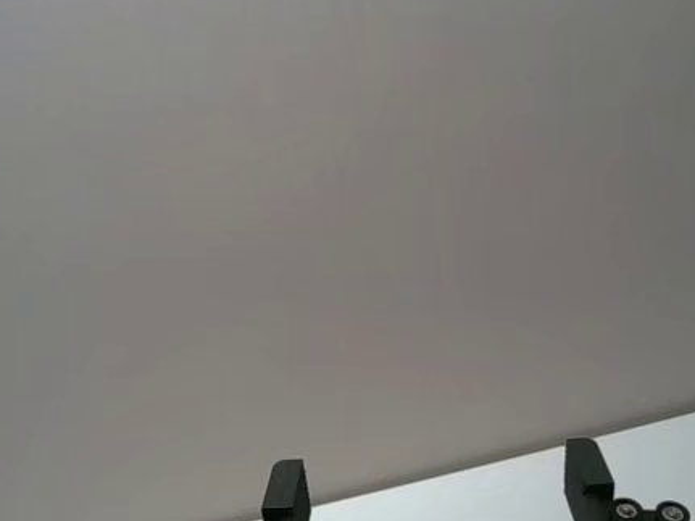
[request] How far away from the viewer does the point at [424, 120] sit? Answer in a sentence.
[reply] The depth is 430 millimetres.
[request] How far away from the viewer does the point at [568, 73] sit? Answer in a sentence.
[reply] The depth is 423 millimetres.
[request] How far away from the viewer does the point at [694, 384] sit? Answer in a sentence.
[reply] The depth is 532 millimetres.
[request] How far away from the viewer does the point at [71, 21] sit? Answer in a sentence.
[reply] The depth is 397 millimetres.
